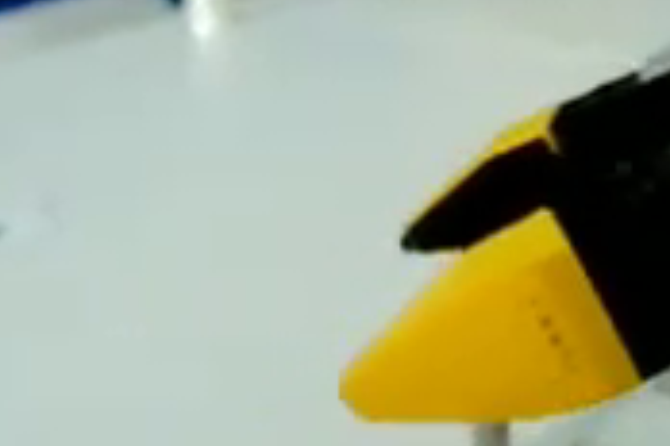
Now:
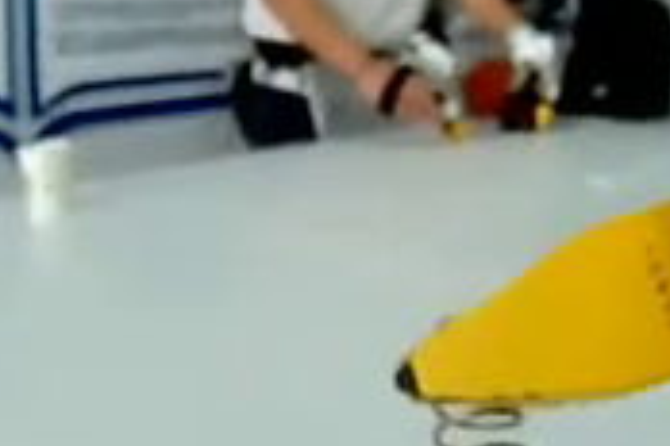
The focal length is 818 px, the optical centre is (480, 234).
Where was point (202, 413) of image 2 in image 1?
[385, 183]
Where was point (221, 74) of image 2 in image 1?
out of view
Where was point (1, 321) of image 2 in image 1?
[176, 120]
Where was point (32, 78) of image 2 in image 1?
out of view
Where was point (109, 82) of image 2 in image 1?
out of view
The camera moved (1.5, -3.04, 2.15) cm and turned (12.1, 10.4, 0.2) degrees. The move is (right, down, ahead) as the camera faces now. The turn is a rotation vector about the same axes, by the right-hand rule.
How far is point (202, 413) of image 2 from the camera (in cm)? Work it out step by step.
Match in image 1: (385, 183)
Lens distortion: too large to triangulate
Depth: about 42.2 cm
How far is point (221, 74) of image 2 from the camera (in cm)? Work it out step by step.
Match in image 1: out of view, so can't triangulate
Depth: about 259.4 cm
